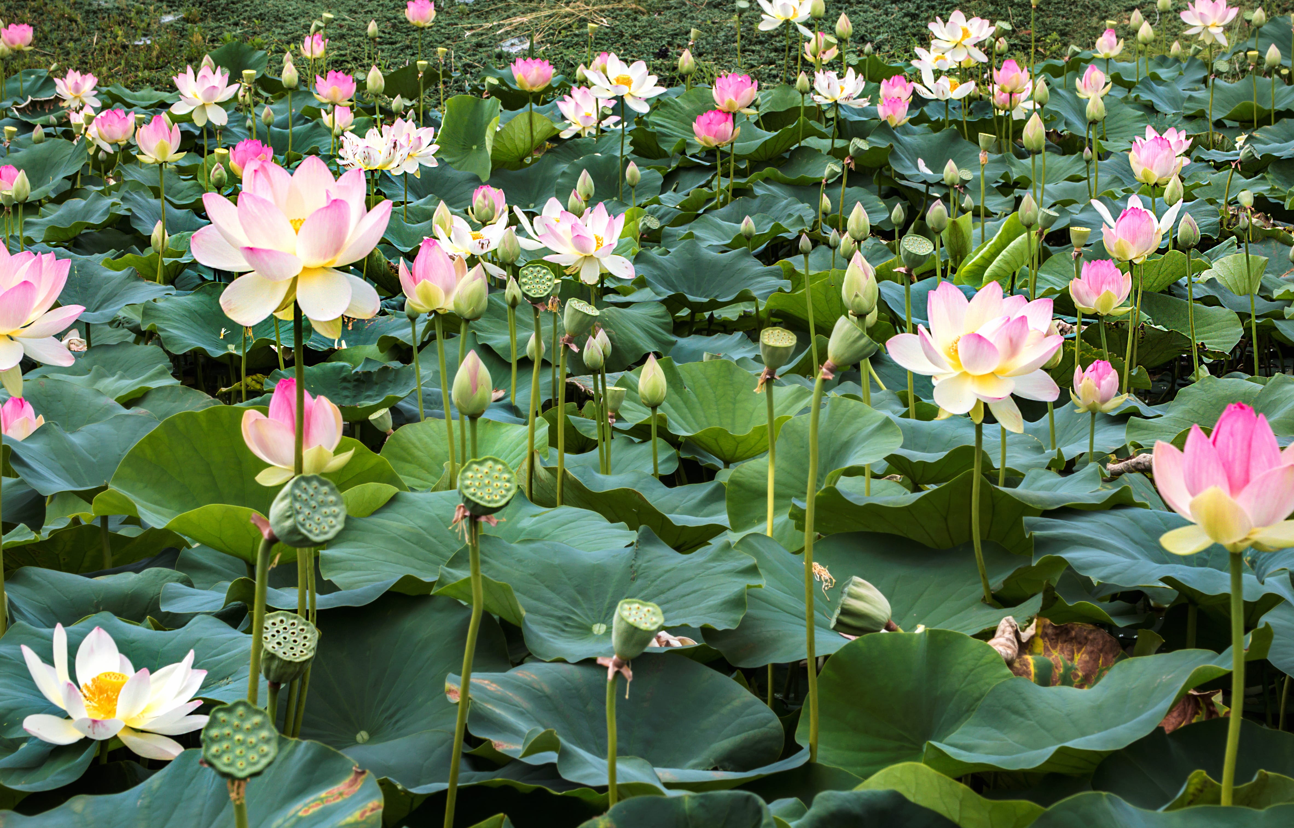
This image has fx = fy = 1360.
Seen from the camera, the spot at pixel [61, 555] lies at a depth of 249.8 centimetres.
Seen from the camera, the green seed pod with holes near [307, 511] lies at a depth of 146.5 centimetres.
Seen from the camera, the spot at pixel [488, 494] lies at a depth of 153.5 centimetres.
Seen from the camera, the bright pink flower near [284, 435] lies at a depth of 185.5 centimetres.
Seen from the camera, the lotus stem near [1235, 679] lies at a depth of 155.1 centimetres.
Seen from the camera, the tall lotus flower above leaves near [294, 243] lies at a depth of 173.9 centimetres.
